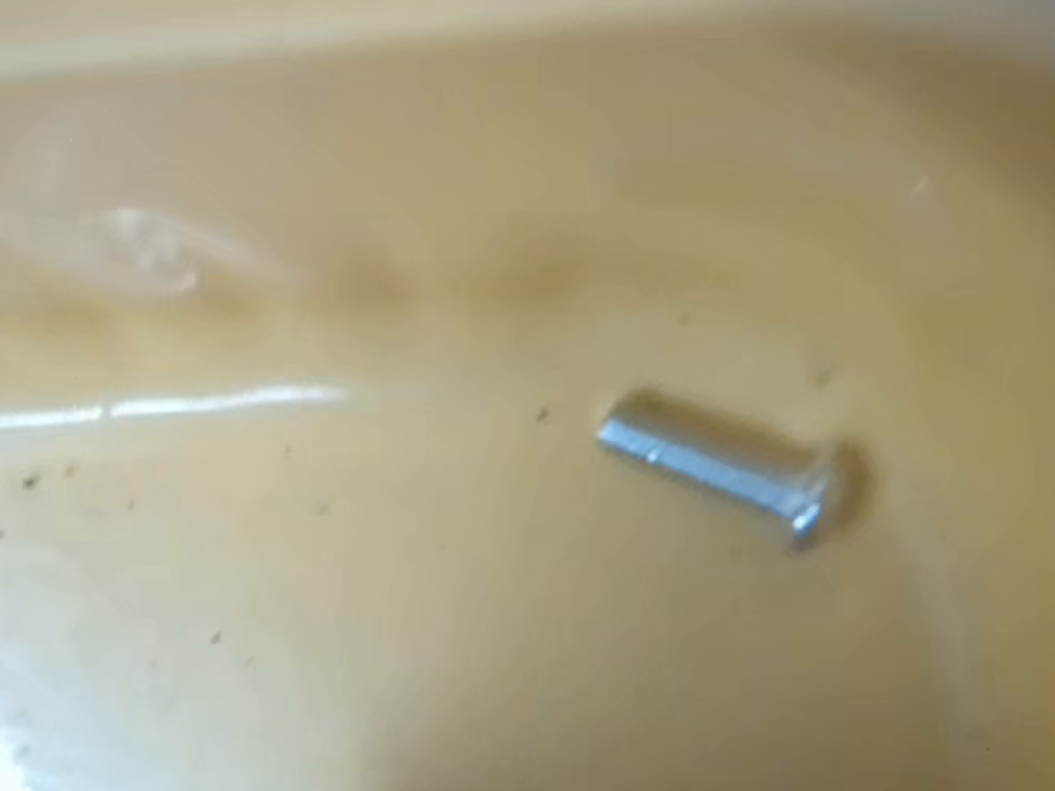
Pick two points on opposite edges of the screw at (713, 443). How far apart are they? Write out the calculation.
True size ≈ 2.4 cm
Endpoints: (625, 397), (839, 510)
Size in the image = √((839 − 625)² + (510 − 397)²) = 242 px
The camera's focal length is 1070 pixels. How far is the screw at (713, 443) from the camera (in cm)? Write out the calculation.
Distance from the camera = focal length × true size / size in the image = 1070 × 2.4 / 242 = 10.6 cm
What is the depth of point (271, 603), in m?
0.114
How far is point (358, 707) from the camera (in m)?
0.113
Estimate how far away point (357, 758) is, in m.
0.113
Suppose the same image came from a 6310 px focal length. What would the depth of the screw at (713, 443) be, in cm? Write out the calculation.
Distance from the camera = focal length × true size / size in the image = 6310 × 2.4 / 242 = 62.6 cm
